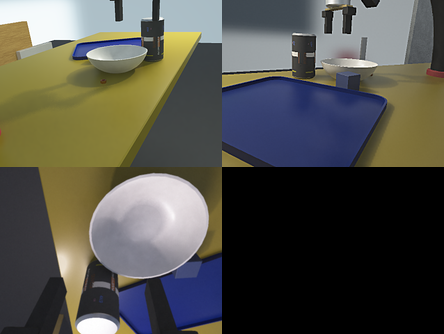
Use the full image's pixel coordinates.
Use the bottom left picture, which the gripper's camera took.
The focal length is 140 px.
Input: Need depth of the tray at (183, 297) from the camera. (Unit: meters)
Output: About 0.354 m.
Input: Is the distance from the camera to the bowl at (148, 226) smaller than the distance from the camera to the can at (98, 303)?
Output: No.
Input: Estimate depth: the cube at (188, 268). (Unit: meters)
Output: 0.248 m from the camera.
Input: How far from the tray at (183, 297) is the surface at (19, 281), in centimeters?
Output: roughly 178.8 cm
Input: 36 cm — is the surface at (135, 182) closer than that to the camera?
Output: Yes.
